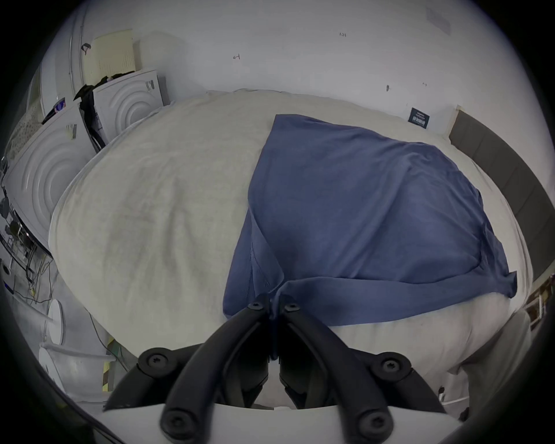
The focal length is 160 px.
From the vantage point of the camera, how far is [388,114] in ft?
2.440

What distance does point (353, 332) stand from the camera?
0.377ft

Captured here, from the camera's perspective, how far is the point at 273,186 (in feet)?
0.690

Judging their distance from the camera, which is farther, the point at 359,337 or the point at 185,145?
the point at 185,145

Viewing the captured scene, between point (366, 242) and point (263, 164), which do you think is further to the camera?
point (263, 164)

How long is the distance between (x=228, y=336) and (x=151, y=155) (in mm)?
397

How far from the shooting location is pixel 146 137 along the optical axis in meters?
0.360

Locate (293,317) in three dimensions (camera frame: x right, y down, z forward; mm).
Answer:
(8, 49, 76)

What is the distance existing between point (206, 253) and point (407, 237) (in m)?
0.238

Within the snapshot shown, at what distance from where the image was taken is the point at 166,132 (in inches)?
14.09

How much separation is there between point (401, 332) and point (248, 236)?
18.8 centimetres

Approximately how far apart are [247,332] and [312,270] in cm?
9.5

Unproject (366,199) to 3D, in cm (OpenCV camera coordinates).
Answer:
(12.1, -3.2, 20.2)

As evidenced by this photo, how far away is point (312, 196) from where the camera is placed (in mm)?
202

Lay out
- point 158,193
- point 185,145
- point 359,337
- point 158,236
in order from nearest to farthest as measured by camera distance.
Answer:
point 359,337 < point 158,236 < point 158,193 < point 185,145

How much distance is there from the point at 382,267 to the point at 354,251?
3.8 centimetres

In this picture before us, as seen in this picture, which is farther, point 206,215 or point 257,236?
point 206,215

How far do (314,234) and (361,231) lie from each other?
0.056 meters

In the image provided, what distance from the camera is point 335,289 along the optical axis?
13.6 cm

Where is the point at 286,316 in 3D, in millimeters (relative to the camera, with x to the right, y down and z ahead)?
(4, 49, 78)

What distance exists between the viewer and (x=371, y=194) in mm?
208

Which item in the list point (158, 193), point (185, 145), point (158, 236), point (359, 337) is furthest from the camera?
point (185, 145)

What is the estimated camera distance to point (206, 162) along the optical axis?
250 mm
